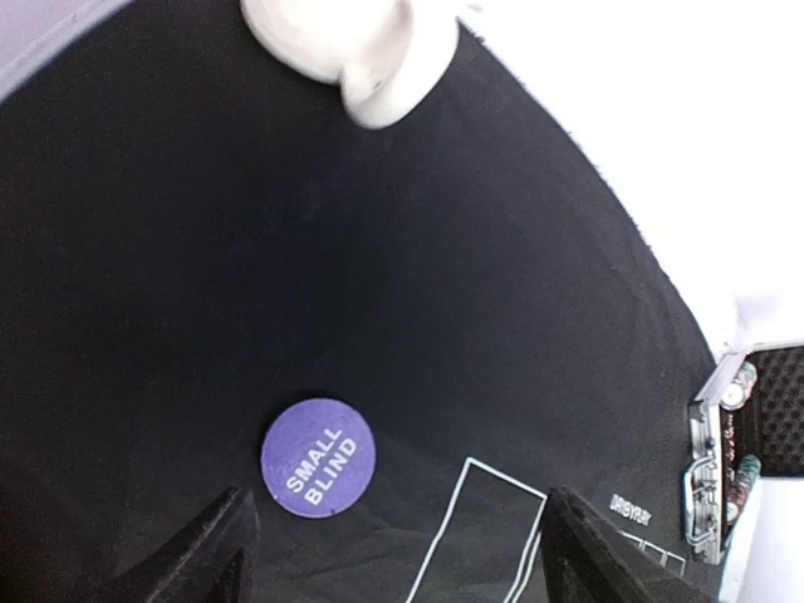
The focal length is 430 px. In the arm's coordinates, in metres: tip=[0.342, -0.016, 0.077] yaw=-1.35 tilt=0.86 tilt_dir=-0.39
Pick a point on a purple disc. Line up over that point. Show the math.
Purple disc: pixel (319, 452)
Going straight down, the gripper lands at: (301, 470)
Error right in the image ~ 0.008 m
Error up in the image ~ 0.006 m
Image right, in the arm's axes = (cos(yaw), sin(yaw)) = (cos(-1.35), sin(-1.35)) = (0.219, -0.976)
Image up, in the arm's axes = (-sin(yaw), cos(yaw)) = (0.976, 0.219)
Move = error right * image right + error up * image up = 0.008 * (0.219, -0.976) + 0.006 * (0.976, 0.219) = (0.008, -0.006) m
New position = tip + move = (0.342, -0.016) + (0.008, -0.006) = (0.350, -0.022) m
Length of the move = sqrt(0.008**2 + (-0.006)**2) = 0.010 m
Lined up before the move (within 0.02 m)? 0.010 < 0.02, so yes
